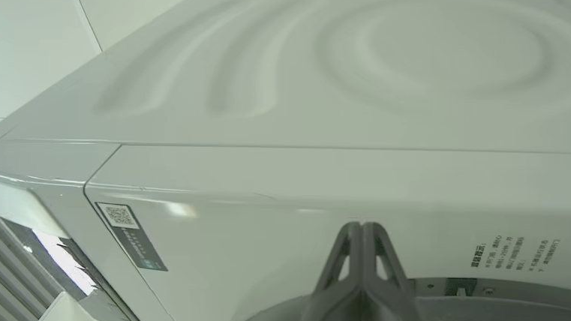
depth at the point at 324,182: 0.200 meters
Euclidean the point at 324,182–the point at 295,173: 0.018 meters
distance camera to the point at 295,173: 0.208 meters
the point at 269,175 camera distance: 0.210 meters
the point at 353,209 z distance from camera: 0.189 meters
